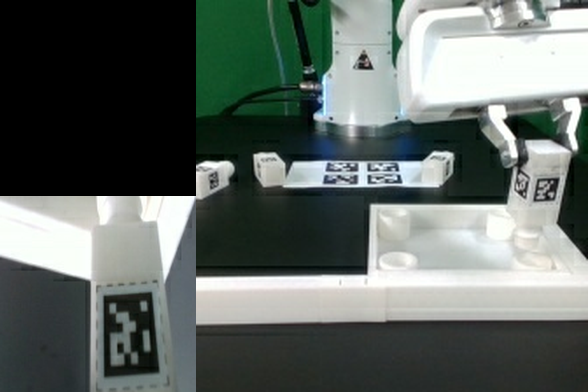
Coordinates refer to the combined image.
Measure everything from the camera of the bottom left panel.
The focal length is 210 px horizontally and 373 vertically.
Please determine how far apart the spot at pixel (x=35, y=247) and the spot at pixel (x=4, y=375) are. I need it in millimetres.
177 mm

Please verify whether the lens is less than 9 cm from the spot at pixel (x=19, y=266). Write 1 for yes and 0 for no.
0

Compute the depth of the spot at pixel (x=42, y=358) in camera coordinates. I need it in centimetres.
27.3 cm

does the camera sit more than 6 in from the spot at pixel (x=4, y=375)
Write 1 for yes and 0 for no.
1

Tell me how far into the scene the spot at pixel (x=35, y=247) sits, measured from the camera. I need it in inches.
6.1 in

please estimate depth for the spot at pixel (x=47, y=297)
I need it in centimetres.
22.3 cm

